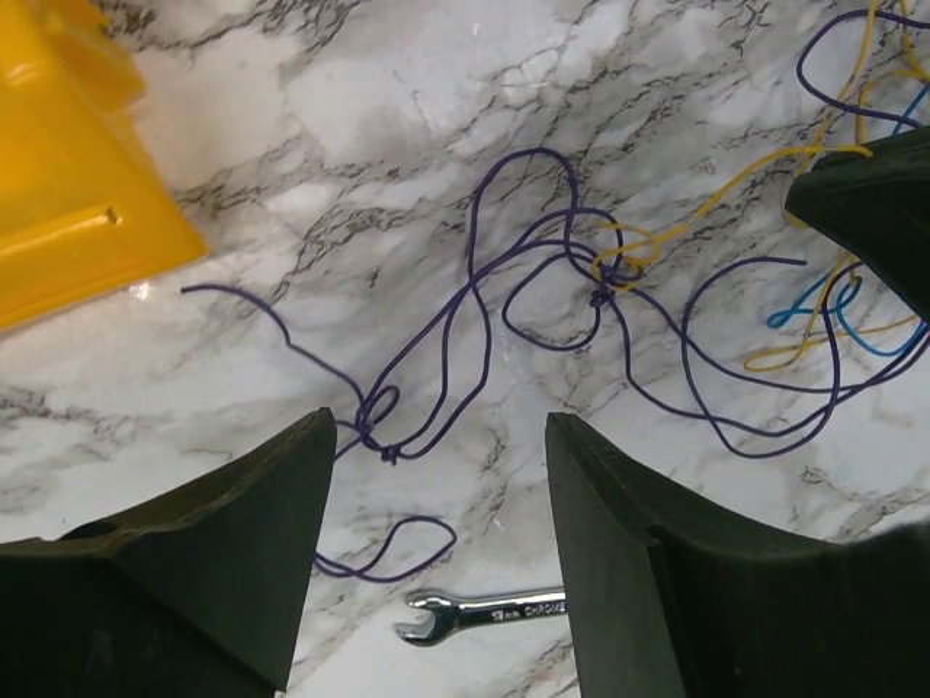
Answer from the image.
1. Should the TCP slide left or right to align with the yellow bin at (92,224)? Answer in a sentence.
With respect to the fingers, the yellow bin at (92,224) is located on the left.
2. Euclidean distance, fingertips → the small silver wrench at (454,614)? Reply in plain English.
Distance from the fingertips to the small silver wrench at (454,614): 12.7 centimeters.
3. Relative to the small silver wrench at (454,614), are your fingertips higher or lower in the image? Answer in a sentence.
The fingertips are higher in the image.
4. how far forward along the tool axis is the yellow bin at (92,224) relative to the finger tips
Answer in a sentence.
Measured along the approach axis, the fingertips are short of the yellow bin at (92,224) by 3.5 centimeters.
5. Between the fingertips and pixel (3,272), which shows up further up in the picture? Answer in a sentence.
Pixel (3,272) is further up in the picture.
